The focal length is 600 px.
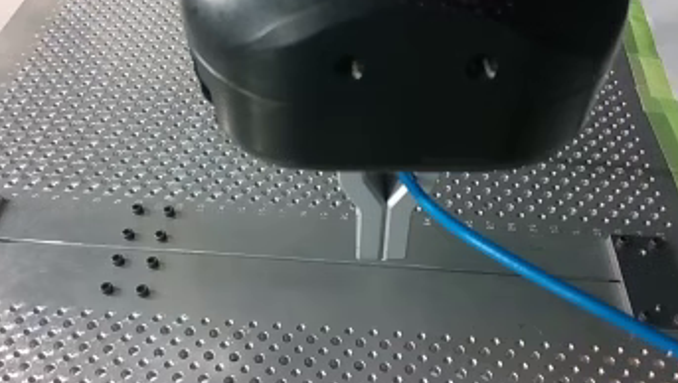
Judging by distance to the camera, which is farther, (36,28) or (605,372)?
(36,28)

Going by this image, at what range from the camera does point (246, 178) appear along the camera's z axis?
0.61 meters

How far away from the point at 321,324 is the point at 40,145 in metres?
0.36

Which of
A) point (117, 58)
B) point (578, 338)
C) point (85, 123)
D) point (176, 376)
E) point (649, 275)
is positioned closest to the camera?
point (176, 376)

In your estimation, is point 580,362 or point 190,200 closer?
point 580,362

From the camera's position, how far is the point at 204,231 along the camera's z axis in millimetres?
560

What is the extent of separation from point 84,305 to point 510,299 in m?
0.36

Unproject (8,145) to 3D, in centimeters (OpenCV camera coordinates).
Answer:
(-34.5, -4.8, 63.3)

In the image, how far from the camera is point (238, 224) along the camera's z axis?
56.7 centimetres

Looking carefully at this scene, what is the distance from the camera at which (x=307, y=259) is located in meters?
0.54

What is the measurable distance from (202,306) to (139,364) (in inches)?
2.63

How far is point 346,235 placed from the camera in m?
0.56

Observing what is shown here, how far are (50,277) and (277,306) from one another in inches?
7.90

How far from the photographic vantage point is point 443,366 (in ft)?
1.55

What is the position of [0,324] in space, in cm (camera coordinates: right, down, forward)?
(-27.6, 10.9, 48.9)

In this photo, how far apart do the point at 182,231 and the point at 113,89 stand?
0.776 ft

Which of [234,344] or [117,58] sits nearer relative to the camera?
[234,344]

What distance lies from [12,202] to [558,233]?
0.52m

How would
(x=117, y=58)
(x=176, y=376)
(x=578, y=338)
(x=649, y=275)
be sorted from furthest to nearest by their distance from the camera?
1. (x=117, y=58)
2. (x=649, y=275)
3. (x=578, y=338)
4. (x=176, y=376)

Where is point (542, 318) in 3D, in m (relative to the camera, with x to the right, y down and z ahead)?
(0.172, 0.108, 0.505)

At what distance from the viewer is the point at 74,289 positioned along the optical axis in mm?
514

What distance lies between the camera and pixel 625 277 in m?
0.53

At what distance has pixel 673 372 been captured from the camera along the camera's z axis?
476mm
